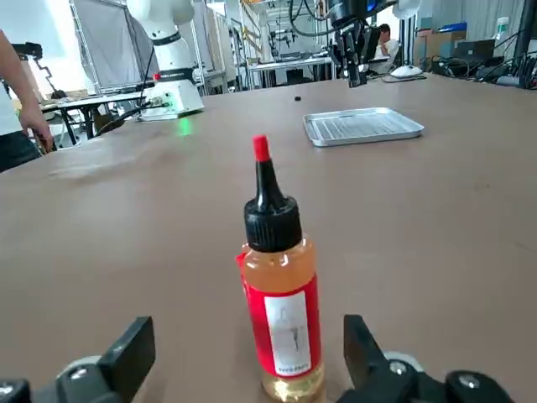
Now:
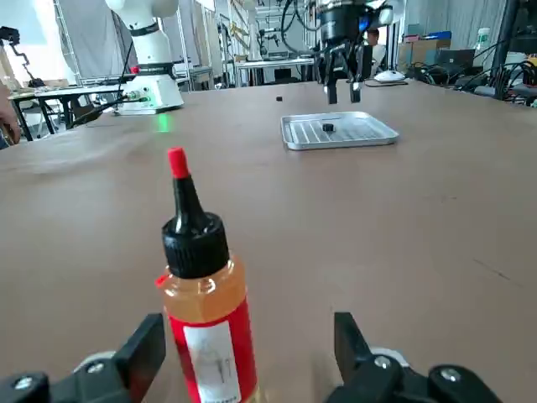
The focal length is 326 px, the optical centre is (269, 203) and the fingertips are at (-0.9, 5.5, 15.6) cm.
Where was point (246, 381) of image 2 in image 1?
[314, 351]
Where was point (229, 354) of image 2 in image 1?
[304, 323]
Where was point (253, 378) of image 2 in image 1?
[319, 349]
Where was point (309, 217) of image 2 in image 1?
[342, 209]
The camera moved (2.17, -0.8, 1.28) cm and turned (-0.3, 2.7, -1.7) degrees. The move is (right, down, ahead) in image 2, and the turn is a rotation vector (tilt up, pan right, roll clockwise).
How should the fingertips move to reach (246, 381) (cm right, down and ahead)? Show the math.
Same point in image 1: (314, 351)
Lens distortion: small
Without the rotation = (314, 351) rotated by (0.3, -2.7, 1.7) degrees = (294, 349)
Shift in x = 294 − 246 = 48 px
Pixels from centre = 294 − 269 = 25 px
Depth = (focal length × move right − pixels from centre × move ahead) / shift = (326 × 2.17 − 25 × 1.28) / 48 = (707.42 − 32) / 48 = 675.42 / 48 = 14.1 cm
Right of the camera = (x − centre x) × depth / focal length = (246 − 269) × 14.1 / 326 = -1.0 cm
Down from the camera = (y − centre y) × depth / focal length = (381 − 203) × 14.1 / 326 = 7.7 cm
From the fingertips = (right, down, depth) − fingertips = (-1.0, 7.7, 14.1) − (-0.9, 5.5, 15.6) = (-0.1, 2.2, -1.5) cm
Between the fingers? no
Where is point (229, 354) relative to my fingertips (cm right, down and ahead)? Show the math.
Same point in image 1: (304, 323)
Lens distortion: small
Without the rotation = (304, 323) rotated by (0.3, -2.7, 1.7) degrees = (285, 321)
Shift in x = 285 − 229 = 56 px
Pixels from centre = 285 − 269 = 16 px
Depth = (focal length × move right − pixels from centre × move ahead) / shift = (326 × 2.17 − 16 × 1.28) / 56 = (707.42 − 20.48) / 56 = 686.94 / 56 = 12.3 cm
Right of the camera = (x − centre x) × depth / focal length = (229 − 269) × 12.3 / 326 = -1.5 cm
Down from the camera = (y − centre y) × depth / focal length = (354 − 203) × 12.3 / 326 = 5.7 cm
From the fingertips = (right, down, depth) − fingertips = (-1.5, 5.7, 12.3) − (-0.9, 5.5, 15.6) = (-0.6, 0.2, -3.3) cm
Between the fingers? maybe
